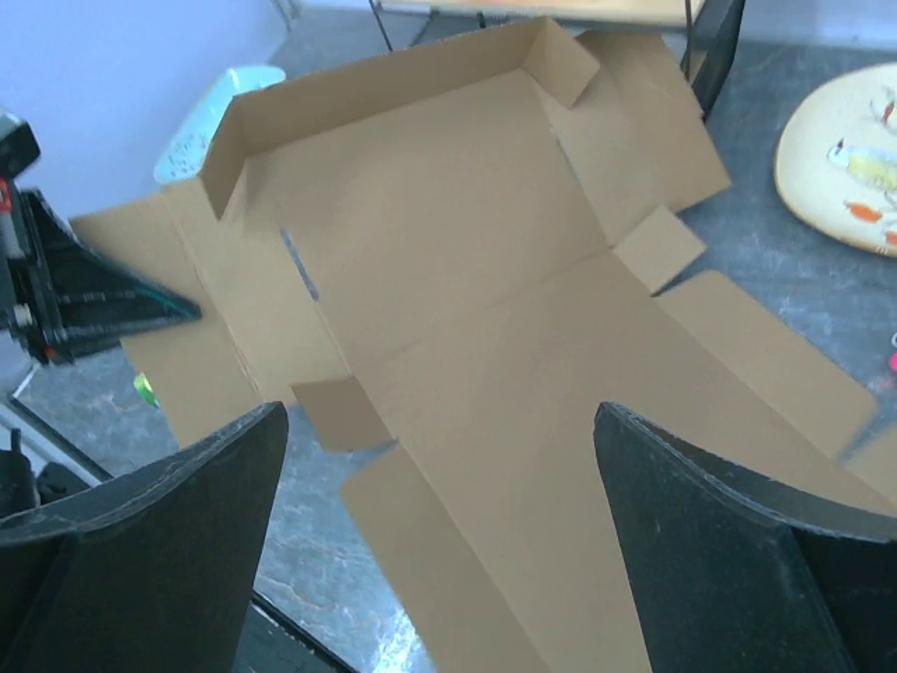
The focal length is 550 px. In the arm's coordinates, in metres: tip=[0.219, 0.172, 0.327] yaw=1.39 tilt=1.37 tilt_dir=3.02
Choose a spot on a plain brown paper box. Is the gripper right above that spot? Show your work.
Plain brown paper box: pixel (474, 189)
Going straight down, the gripper lands at: (559, 541)
Gap right in the image ≈ -0.033 m
Gap up in the image ≈ 0.265 m
Image right, in the arm's axes = (cos(yaw), sin(yaw)) = (cos(1.39), sin(1.39)) = (0.180, 0.984)
Image up, in the arm's axes = (-sin(yaw), cos(yaw)) = (-0.984, 0.180)
Move = gap right × image right + gap up × image up = -0.033 × (0.180, 0.984) + 0.265 × (-0.984, 0.180) = (-0.267, 0.015) m
Target = tip + move = (0.219, 0.172) + (-0.267, 0.015) = (-0.048, 0.187) m
Length of the move = √((-0.267)² + 0.015²) = 0.267 m
Lined up (within 0.02 m)? 0.267 ≥ 0.02, so no
